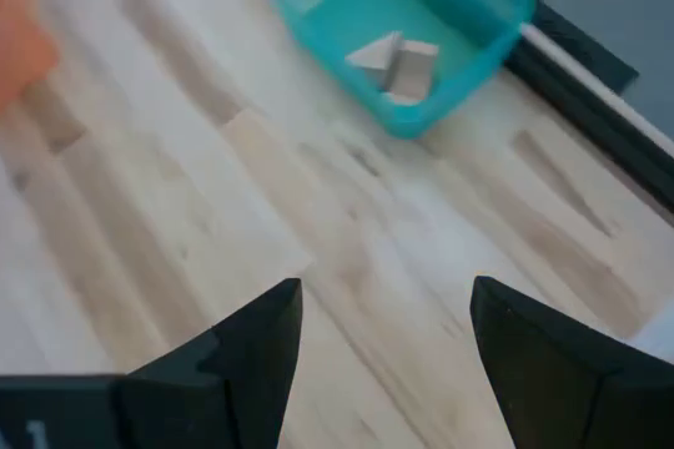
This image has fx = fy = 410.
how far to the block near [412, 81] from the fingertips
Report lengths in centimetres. 26.3
